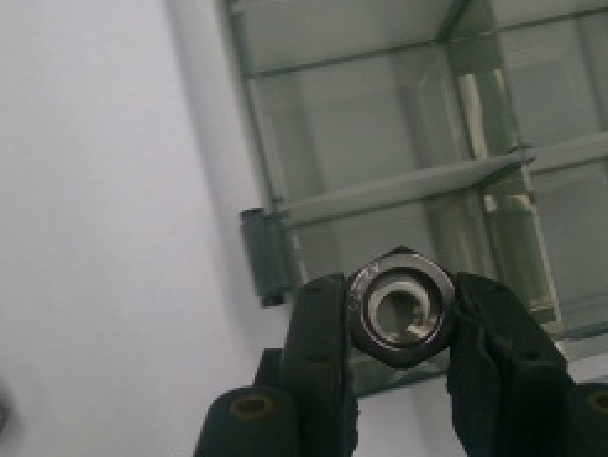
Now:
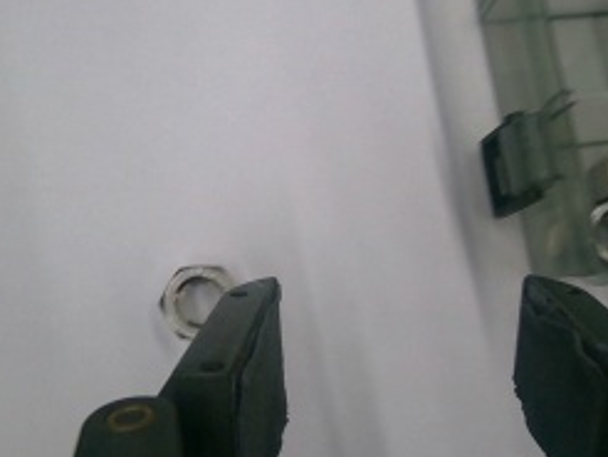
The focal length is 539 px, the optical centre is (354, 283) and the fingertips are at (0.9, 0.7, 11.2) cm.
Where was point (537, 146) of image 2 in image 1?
[277, 247]
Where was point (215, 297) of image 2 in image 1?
out of view
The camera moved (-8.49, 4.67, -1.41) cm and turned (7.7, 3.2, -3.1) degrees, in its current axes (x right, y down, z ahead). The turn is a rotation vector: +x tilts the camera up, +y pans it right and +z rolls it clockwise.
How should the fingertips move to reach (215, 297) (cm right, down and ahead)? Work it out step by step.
Match in image 1: out of view, so can't triangulate
Estimated depth ~ 16.5 cm
Right of the camera = (x - centre x) * depth / focal length = (215 - 354) * 16.5 / 539 = -4.3 cm
Down from the camera = (y - centre y) * depth / focal length = (297 - 283) * 16.5 / 539 = 0.4 cm
From the fingertips = (right, down, depth) - fingertips = (-4.3, 0.4, 16.5) - (0.9, 0.7, 11.2) = (-5.2, -0.3, 5.3) cm
Between the fingers? no
